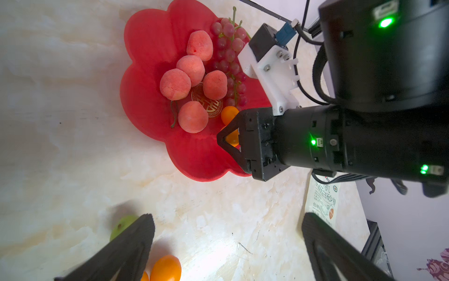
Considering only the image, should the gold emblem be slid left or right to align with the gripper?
right

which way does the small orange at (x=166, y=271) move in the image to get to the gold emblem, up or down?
up

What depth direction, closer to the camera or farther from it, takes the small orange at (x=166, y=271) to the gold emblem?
farther

